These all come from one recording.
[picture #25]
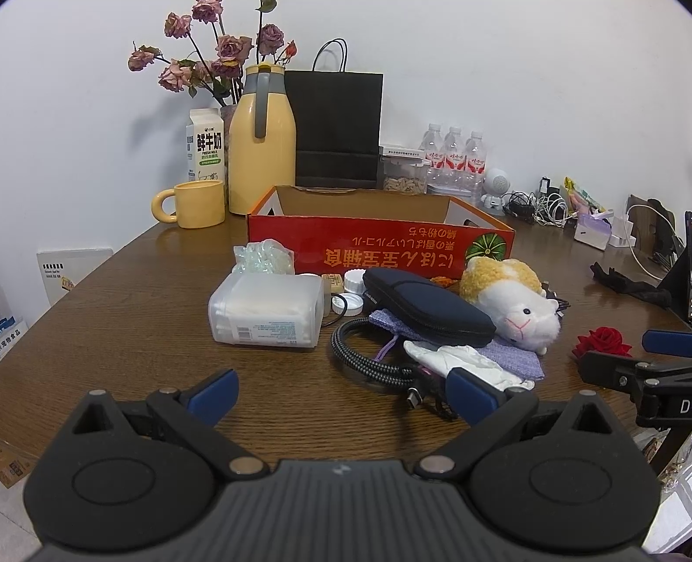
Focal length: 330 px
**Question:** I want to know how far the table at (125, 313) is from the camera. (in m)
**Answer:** 0.278 m

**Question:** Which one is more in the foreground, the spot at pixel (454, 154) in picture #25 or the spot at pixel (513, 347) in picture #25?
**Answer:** the spot at pixel (513, 347) in picture #25

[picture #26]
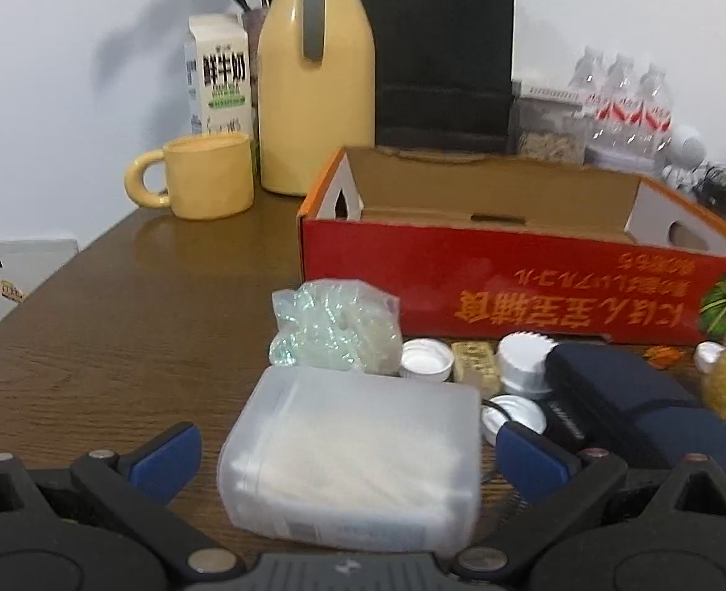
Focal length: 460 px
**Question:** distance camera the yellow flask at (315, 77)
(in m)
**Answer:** 0.456 m

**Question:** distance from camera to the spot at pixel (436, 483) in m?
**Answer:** 0.131 m

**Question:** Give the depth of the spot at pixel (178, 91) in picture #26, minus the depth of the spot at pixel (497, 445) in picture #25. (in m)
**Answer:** 0.641 m

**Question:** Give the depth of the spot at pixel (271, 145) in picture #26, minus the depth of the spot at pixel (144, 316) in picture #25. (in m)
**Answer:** 0.232 m

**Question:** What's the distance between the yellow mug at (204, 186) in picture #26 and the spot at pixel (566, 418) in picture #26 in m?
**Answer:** 0.396 m

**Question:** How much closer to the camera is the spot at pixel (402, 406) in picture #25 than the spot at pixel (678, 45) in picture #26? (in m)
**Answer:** 0.394 m

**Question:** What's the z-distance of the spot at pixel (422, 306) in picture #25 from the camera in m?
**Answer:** 0.225 m

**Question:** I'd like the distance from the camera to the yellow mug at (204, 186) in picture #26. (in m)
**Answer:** 0.442 m

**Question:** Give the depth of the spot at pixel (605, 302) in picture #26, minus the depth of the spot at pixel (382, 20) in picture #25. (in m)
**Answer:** -0.419 m

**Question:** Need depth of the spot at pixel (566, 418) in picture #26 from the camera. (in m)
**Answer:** 0.180 m

